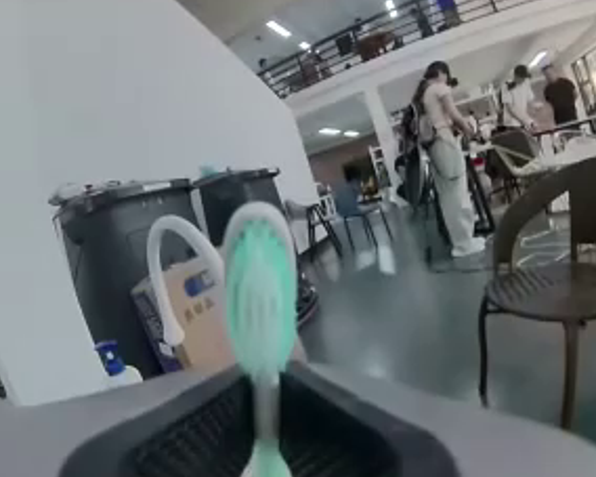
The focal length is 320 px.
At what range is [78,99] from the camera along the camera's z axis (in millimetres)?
1435

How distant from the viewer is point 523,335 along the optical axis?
1.231m

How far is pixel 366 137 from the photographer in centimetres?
609.0

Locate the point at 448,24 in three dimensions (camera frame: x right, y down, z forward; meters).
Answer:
(2.728, -3.699, 4.621)

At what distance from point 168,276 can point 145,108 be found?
1.475 m

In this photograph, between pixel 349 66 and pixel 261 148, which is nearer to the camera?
pixel 261 148

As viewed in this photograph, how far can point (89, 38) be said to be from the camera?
1546 millimetres

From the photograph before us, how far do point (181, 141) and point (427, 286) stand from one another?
2.015m

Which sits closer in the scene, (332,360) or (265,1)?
(332,360)

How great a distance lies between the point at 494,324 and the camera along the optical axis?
4.588 ft

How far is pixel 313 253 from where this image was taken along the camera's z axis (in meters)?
3.917

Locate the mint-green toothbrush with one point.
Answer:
[261,295]

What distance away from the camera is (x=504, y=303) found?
0.755m

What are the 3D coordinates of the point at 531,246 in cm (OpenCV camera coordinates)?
(167.3, 8.9, 202.0)

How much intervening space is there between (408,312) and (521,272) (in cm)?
96.4

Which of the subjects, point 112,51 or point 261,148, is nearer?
point 112,51

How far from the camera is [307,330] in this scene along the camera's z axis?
75.52 inches

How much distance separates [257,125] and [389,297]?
7.555 ft
